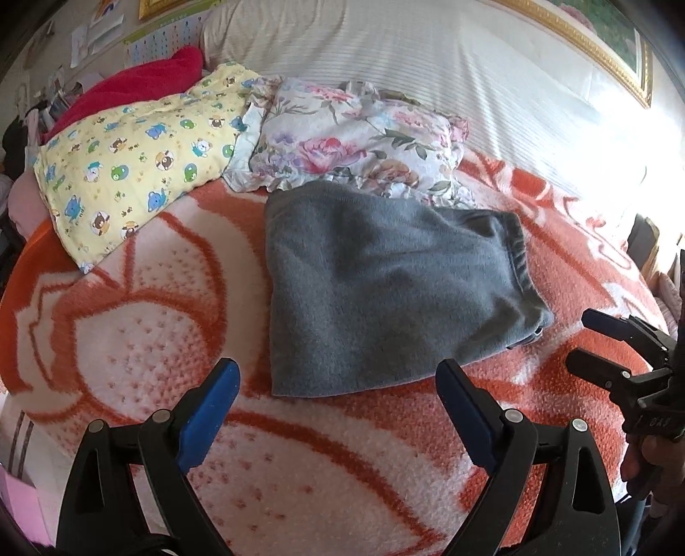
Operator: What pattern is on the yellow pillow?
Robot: Small cartoon animals
Operator: Is the yellow cartoon-print pillow located at <137, 171> set back farther from the camera than the floral pillow located at <355, 141>?
Robot: No.
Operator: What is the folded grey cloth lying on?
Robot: An orange and cream blanket
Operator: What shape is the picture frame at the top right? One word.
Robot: Rectangular
